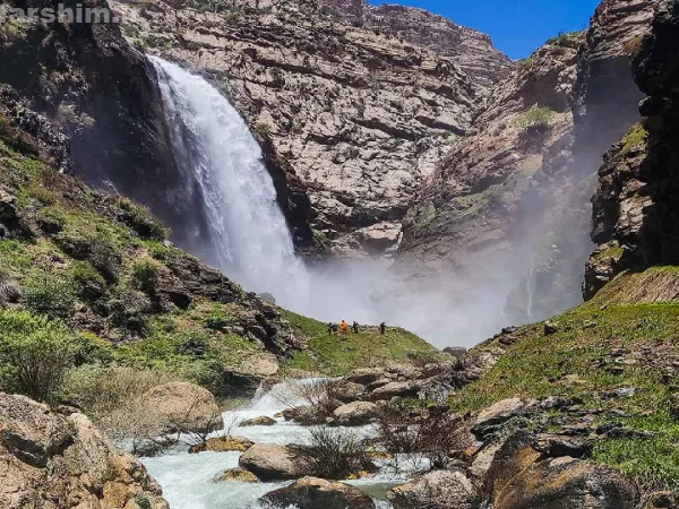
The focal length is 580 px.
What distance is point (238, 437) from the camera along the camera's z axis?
16041mm

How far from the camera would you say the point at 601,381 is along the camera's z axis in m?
13.5

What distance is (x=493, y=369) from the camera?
65.3 ft

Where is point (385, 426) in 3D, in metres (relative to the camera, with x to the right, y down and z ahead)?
(1.06, 4.02, 13.70)

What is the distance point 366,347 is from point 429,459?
107 ft

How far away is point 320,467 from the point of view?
40.6 feet

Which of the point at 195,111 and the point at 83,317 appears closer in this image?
the point at 83,317

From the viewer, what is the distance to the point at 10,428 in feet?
19.2

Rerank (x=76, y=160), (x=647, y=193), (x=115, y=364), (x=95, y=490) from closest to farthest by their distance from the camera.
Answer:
1. (x=95, y=490)
2. (x=115, y=364)
3. (x=647, y=193)
4. (x=76, y=160)

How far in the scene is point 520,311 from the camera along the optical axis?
65.2 m

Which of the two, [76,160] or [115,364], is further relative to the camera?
[76,160]

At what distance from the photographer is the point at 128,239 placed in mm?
33313

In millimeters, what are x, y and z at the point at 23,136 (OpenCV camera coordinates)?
(-19021, -7110, 34131)

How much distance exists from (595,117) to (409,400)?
2182 inches

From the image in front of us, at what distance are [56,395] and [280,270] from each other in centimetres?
5646

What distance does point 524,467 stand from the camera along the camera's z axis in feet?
28.8

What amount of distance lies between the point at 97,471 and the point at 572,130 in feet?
256

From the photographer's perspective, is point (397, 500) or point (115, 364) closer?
point (397, 500)

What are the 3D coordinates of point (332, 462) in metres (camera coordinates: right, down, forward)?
(-0.17, 4.39, 12.36)

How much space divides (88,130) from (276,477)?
43259 mm

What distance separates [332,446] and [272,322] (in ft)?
84.0

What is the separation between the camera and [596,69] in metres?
63.2

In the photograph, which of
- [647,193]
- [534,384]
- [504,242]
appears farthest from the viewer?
[504,242]
